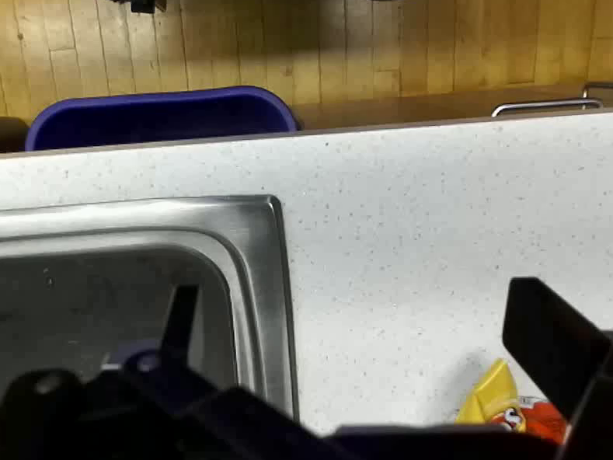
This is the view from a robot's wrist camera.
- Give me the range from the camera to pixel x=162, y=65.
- 4.1 feet
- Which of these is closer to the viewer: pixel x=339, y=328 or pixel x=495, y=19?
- pixel x=339, y=328
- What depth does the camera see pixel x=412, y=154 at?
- 1.5 feet
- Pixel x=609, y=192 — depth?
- 1.5 feet
